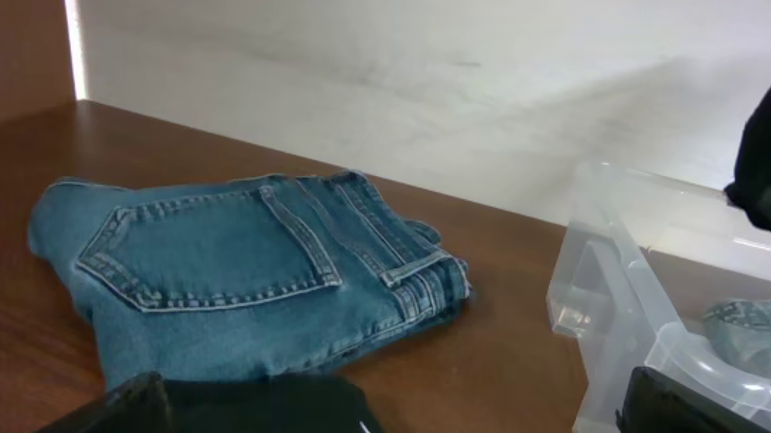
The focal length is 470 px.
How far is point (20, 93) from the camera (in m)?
0.585
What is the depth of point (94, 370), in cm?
29.3
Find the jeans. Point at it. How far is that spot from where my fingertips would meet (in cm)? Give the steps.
Where the fingertips would meet: pixel (397, 395), depth ≈ 9.5 cm
Jeans: pixel (244, 279), depth ≈ 31.1 cm
Forward = object depth − fingertip depth = 31.1 − 9.5 = 21.6 cm
Right of the fingertips ≈ -10.3 cm
Down from the fingertips ≈ -0.1 cm
Straight-line distance = √(forward² + right² + down²) = √(21.6² + (-10.3)² + (-0.1)²) = 23.9 cm
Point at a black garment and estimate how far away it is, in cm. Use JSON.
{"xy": [282, 432], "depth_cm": 24.4}
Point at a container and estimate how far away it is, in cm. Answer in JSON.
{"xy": [664, 251], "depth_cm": 43.4}
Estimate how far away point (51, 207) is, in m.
0.349
